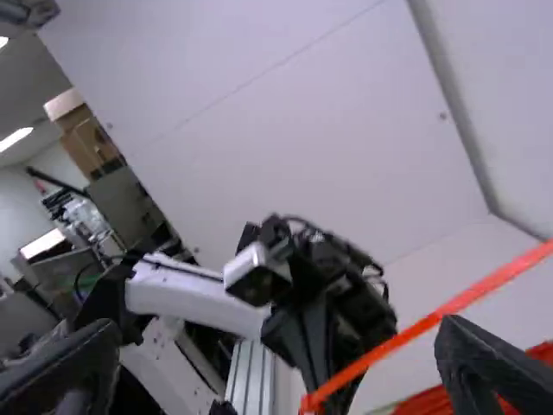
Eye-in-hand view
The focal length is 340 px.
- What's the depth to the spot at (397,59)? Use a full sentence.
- The range from the camera to the spot at (397,59) is 78.9 cm.
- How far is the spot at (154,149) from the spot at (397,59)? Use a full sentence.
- The distance separating the spot at (154,149) and the spot at (397,59) is roughly 63.1 cm.
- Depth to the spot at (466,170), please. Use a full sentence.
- The camera's distance to the spot at (466,170) comes out to 87.4 cm.
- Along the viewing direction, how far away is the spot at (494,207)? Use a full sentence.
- The z-distance from the camera to the spot at (494,207) is 90.5 cm.
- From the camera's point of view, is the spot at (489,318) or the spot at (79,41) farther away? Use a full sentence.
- Given the spot at (79,41) and the spot at (489,318), the farther one from the lens is the spot at (79,41).
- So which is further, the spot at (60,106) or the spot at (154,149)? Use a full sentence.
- Of the spot at (60,106) and the spot at (154,149), the more remote from the camera is the spot at (60,106).
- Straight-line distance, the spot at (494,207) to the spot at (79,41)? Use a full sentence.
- The distance of the spot at (494,207) from the spot at (79,41) is about 112.4 cm.
